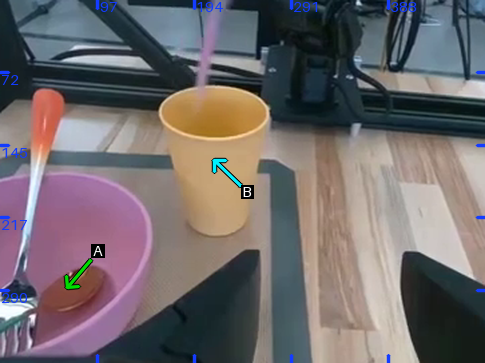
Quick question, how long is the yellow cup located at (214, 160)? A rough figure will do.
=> close to 5 in
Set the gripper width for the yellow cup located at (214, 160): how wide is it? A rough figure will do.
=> Probably around 3 in.
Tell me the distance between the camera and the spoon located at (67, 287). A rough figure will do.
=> Roughly 12 in.
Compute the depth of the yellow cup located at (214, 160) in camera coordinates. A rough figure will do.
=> I'd estimate 12 in.
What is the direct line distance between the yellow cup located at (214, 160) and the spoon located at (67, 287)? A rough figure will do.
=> Looks like 5 in.
